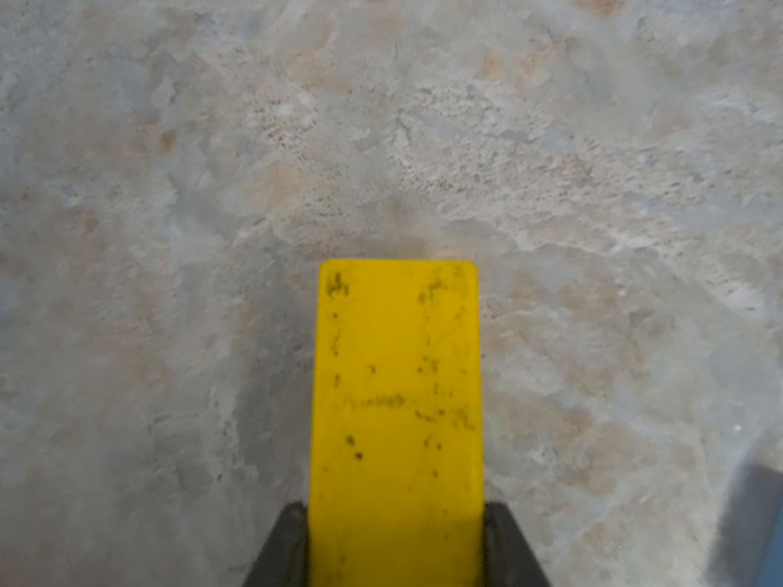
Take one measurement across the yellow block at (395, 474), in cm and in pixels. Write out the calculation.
Actual size ≈ 2.9 cm
Edge pixels: (311, 474), (482, 474)
Size in pixels = 482 - 311 = 171 px
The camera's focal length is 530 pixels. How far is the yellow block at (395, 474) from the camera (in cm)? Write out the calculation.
Depth = focal length × actual size / size in pixels = 530 × 2.9 / 171 = 9.0 cm
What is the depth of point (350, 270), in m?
0.096
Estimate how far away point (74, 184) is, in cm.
13.1
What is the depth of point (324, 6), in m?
0.139
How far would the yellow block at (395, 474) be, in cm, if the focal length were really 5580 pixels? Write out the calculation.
Depth = focal length × actual size / size in pixels = 5580 × 2.9 / 171 = 94.6 cm
